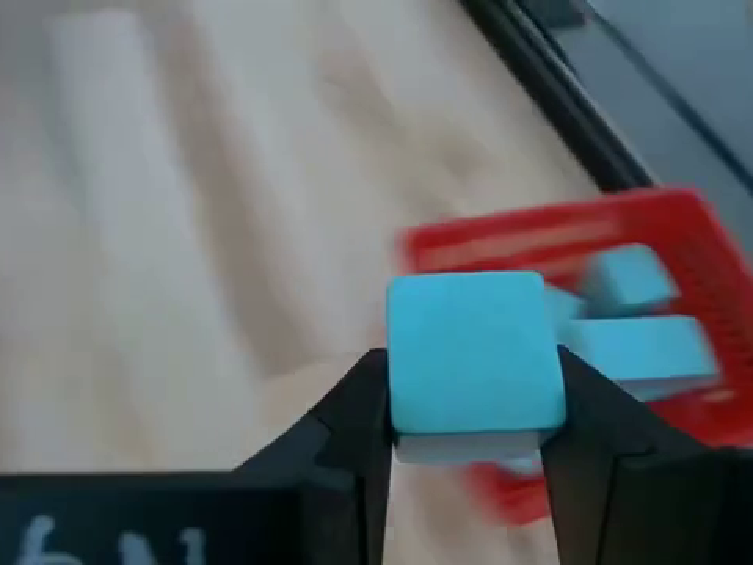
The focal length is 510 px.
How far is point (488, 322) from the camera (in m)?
0.09
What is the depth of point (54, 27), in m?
0.30
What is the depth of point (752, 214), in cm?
125.6
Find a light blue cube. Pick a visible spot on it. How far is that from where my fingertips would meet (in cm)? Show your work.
Where the fingertips would meet: pixel (451, 373), depth ≈ 10.9 cm
Light blue cube: pixel (476, 366), depth ≈ 8.1 cm
Forward = object depth − fingertip depth = 8.1 − 10.9 = -2.8 cm
Right of the fingertips ≈ 0.1 cm
Down from the fingertips ≈ -0.6 cm
Straight-line distance = √(forward² + right² + down²) = √((-2.8)² + 0.1² + (-0.6)²) = 2.9 cm
